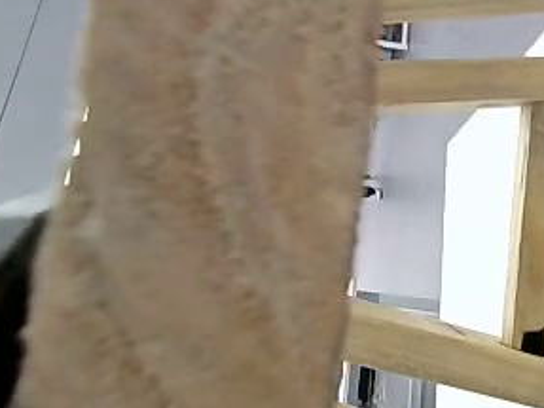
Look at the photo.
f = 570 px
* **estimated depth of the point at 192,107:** 6.5cm
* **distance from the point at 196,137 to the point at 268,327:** 2.2cm
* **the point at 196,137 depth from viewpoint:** 6.5cm
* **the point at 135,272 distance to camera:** 6.5cm
